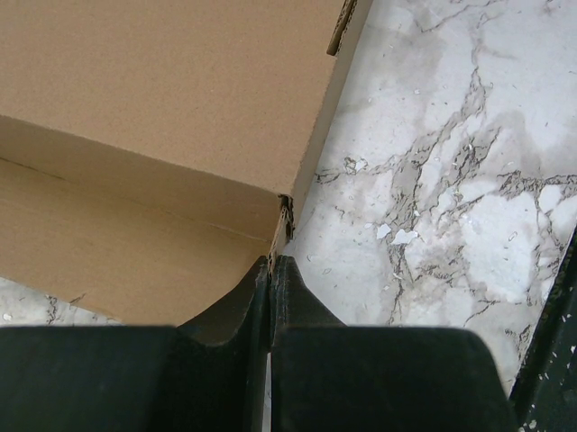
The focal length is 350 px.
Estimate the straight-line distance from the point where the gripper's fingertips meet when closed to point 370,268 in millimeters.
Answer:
53

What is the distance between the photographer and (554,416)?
0.508 feet

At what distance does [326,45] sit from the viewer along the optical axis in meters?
0.134

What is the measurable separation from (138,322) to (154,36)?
0.120 m

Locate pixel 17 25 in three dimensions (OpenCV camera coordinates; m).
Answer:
(-0.113, -0.081, 0.145)

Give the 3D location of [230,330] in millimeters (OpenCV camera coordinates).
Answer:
(-13, 23, 74)

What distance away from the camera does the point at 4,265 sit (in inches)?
6.37

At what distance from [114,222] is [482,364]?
0.558 ft

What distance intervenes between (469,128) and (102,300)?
8.18 inches

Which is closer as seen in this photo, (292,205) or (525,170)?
(292,205)

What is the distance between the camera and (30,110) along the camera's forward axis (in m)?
0.130

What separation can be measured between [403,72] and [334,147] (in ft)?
0.215

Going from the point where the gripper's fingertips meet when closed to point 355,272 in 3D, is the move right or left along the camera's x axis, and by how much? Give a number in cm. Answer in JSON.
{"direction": "right", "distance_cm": 3.9}

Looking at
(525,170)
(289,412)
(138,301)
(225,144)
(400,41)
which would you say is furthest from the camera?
(400,41)

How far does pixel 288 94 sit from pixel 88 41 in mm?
84

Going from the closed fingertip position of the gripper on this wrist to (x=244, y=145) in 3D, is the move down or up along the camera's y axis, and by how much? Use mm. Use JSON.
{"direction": "up", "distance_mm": 45}

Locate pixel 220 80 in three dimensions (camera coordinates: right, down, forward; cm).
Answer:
(-2.7, -5.2, 13.1)

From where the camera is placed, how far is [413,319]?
167 mm

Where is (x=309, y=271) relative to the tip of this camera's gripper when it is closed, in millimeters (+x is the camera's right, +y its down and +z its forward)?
(16, 6, 25)

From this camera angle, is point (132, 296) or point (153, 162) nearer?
point (153, 162)

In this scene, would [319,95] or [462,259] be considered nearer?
[319,95]

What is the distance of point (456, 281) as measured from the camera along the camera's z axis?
0.172 metres

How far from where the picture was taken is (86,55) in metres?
0.137

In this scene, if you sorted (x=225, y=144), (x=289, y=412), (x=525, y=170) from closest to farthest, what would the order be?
(x=289, y=412) < (x=225, y=144) < (x=525, y=170)

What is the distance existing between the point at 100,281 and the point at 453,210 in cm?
17.5

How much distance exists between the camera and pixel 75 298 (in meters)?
0.158

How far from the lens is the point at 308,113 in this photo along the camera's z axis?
0.126m
